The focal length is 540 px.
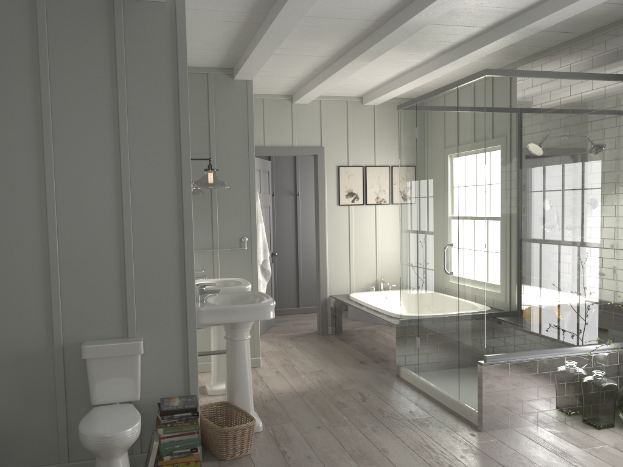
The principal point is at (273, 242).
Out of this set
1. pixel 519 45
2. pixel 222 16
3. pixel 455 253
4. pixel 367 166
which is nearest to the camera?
pixel 222 16

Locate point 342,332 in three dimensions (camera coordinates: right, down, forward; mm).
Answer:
(763, 1011, 6009)

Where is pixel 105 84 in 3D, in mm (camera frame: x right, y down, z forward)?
(-935, -878, 2991)

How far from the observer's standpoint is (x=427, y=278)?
13.9ft

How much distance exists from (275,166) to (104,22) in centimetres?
457

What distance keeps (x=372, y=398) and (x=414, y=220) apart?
1470mm

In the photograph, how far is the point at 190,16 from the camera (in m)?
3.55

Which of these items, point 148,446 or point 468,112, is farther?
point 468,112

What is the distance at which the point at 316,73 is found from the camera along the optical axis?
515cm

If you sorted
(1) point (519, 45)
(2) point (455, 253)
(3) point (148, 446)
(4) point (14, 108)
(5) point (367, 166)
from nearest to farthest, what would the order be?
(4) point (14, 108)
(3) point (148, 446)
(2) point (455, 253)
(1) point (519, 45)
(5) point (367, 166)

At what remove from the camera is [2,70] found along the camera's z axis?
2864 mm

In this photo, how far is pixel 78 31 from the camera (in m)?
2.94

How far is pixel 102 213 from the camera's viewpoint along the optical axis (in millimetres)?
3024

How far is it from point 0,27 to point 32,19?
0.17m

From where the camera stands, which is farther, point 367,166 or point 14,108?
point 367,166

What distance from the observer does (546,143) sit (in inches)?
141

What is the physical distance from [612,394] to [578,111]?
6.21 feet

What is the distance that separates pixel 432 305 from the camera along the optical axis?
4.19 meters

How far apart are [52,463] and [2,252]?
47.9 inches

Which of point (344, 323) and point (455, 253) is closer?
point (455, 253)

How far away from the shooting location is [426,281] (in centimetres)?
426

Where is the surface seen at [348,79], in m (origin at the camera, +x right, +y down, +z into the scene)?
(0.76, -1.64, 5.45)

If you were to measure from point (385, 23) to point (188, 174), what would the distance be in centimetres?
184
